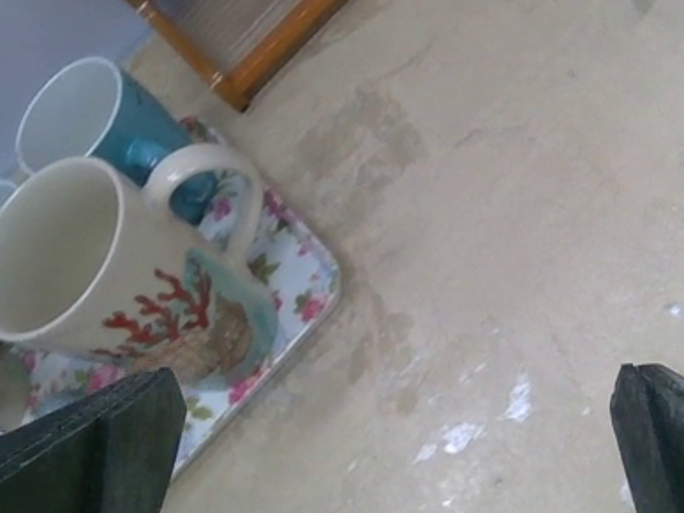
the point at (506, 348) observed depth: 38 cm
sensor-to-point at (145, 365) distance: 40 cm
dist the point at (487, 342) to the point at (536, 344): 3 cm
nearer to lens (the point at (460, 436) / the point at (208, 64)): The point at (460, 436)
sensor-to-point at (536, 344) distance: 38 cm
3D dist the point at (506, 348) to the point at (460, 436): 5 cm
